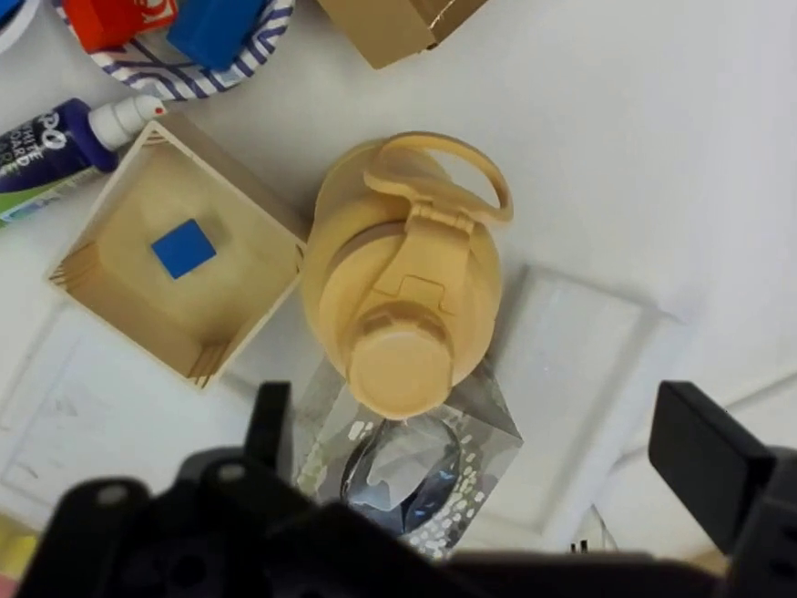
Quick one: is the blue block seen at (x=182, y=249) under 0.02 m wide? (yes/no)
No.

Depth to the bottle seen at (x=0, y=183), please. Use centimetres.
It's roughly 42.4 cm from the lens.

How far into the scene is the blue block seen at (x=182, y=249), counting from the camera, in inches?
It's about 18.1 in away.

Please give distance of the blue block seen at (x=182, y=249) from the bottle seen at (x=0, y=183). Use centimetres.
~11.9 cm

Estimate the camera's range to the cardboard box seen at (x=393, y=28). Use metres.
The depth is 0.387 m.

